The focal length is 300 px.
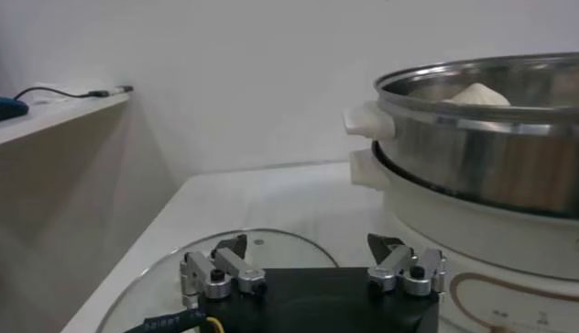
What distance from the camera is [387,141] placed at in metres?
0.294

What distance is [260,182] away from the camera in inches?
25.03

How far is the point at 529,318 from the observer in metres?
0.231

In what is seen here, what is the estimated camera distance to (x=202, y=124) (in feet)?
2.200

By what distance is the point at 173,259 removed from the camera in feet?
1.416

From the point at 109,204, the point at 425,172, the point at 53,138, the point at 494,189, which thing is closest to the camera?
the point at 494,189

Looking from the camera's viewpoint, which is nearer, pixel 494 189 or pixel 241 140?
pixel 494 189

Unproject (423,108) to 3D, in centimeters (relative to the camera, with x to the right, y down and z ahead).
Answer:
(10.4, -4.5, 23.3)

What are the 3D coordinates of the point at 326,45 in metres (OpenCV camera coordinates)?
(0.073, -0.239, 0.595)

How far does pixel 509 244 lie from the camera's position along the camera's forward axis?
0.724 ft

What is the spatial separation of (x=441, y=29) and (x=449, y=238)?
1.558 feet

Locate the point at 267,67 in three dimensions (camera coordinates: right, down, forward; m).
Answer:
(-0.046, -0.202, 0.617)

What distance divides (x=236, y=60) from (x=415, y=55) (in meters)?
0.357

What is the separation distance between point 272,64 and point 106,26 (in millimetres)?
338

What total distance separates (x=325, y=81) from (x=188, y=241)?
40.4 cm

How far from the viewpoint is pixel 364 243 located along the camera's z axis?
0.419 meters

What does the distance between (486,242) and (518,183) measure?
0.192ft

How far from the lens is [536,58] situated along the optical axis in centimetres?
37.5

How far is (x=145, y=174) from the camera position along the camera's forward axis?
28.44 inches

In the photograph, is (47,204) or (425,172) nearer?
(425,172)

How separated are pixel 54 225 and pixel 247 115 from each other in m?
0.602

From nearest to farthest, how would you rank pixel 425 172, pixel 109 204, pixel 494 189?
pixel 494 189 → pixel 425 172 → pixel 109 204

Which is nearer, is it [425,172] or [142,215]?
[425,172]
